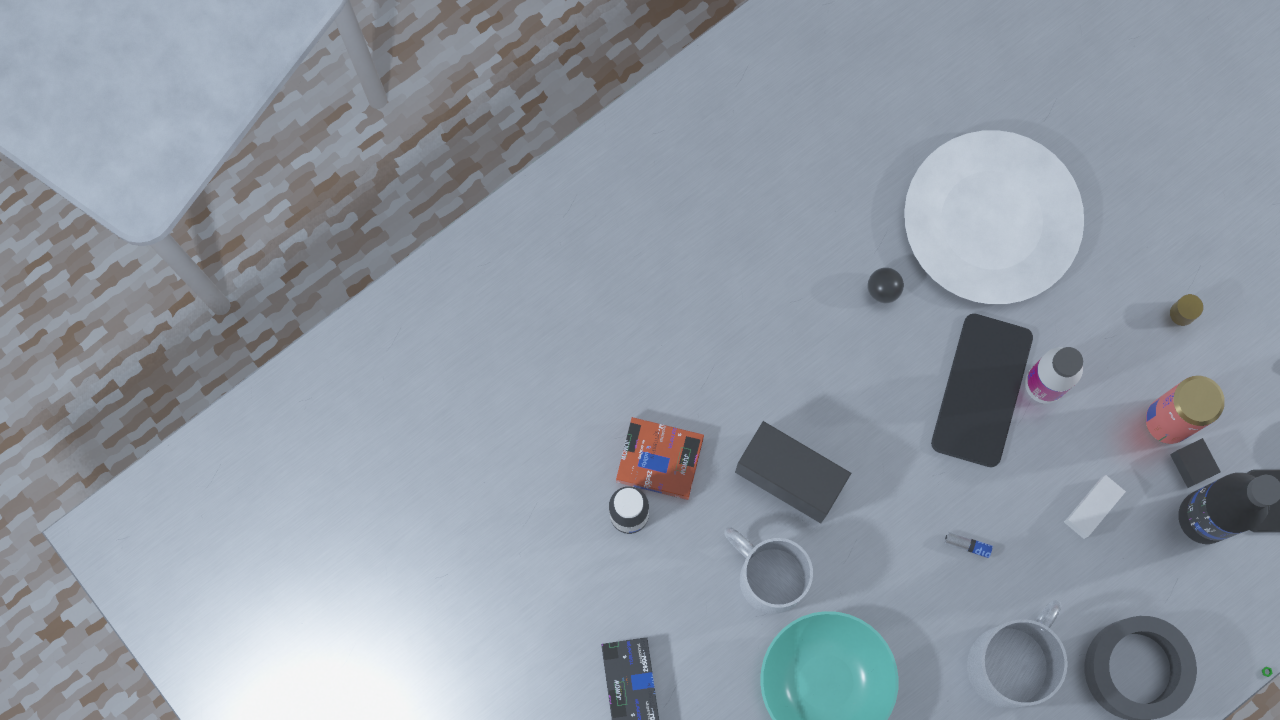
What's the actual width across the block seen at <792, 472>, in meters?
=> The block seen at <792, 472>: about 0.06m.
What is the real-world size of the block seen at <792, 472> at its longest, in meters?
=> Around 0.11m long.
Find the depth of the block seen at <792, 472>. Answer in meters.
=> It's 2.24m away.
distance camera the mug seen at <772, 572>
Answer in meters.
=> About 2.30m from the camera.
